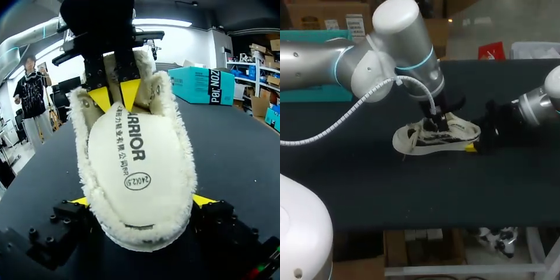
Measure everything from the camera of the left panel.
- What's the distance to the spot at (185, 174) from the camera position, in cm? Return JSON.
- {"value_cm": 7.1}
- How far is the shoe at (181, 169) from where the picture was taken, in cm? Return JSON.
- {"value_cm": 7.3}
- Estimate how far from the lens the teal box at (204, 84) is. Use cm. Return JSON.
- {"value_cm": 37.8}
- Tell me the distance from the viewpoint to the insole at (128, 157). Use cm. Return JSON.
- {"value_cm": 8.0}
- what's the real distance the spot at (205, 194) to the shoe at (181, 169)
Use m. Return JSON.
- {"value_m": 0.063}
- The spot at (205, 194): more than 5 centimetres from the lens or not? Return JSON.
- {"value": true}
